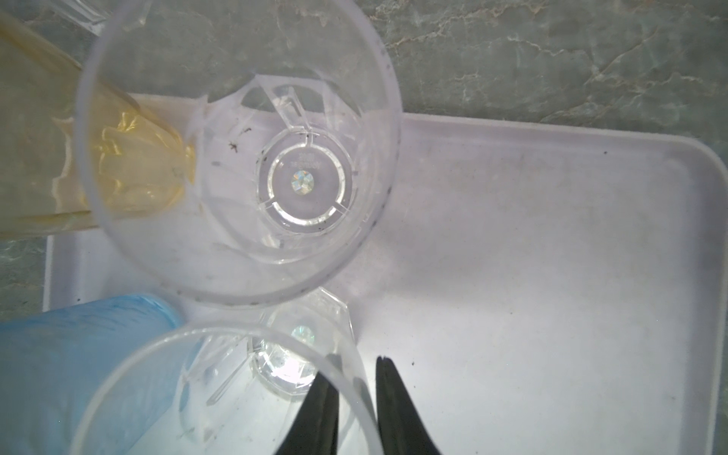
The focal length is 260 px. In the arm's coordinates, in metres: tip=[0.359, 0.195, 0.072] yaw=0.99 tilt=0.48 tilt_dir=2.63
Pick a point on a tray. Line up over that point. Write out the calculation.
Tray: pixel (534, 280)
Going straight down, the gripper lands at: (357, 316)
Error right in the image ~ 0.107 m
Error up in the image ~ 0.020 m
Image right, in the arm's axes = (cos(yaw), sin(yaw)) = (cos(0.99), sin(0.99)) = (0.549, 0.836)
Image up, in the arm's axes = (-sin(yaw), cos(yaw)) = (-0.836, 0.549)
Move = error right * image right + error up * image up = 0.107 * (0.549, 0.836) + 0.020 * (-0.836, 0.549) = (0.042, 0.100) m
Target = tip + move = (0.359, 0.195) + (0.042, 0.100) = (0.401, 0.295) m
Length of the move = sqrt(0.042**2 + 0.100**2) = 0.108 m
Lined up before the move (within 0.02 m)? 0.108 >= 0.02, so no
